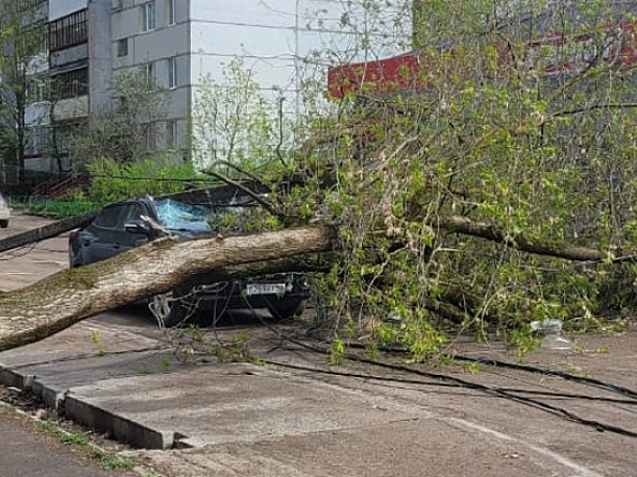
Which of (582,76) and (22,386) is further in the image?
(582,76)

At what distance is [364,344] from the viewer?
10632mm

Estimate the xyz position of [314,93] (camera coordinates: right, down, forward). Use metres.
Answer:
(-0.05, -1.65, 11.50)

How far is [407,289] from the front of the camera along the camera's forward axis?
30.7 feet

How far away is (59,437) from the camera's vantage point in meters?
7.79

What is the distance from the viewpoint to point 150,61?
153 ft

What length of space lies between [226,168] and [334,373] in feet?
12.3

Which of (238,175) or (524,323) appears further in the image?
(238,175)

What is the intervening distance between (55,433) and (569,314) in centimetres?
601

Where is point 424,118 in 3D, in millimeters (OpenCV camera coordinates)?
(1064, -1205, 10171)

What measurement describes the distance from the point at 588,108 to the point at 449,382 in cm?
440

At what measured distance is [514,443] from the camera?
7.06 m

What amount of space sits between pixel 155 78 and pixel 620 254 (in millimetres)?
35939

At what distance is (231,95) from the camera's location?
2895 cm

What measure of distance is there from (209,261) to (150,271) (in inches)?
25.7

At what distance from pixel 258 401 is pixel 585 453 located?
2796 millimetres

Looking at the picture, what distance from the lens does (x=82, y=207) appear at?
136 ft

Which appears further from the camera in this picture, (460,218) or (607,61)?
(607,61)

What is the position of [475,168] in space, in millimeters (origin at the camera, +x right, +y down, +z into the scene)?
(1571, -702, 10146)

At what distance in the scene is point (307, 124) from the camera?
1094 cm

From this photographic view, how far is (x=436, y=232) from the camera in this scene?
9.76 meters
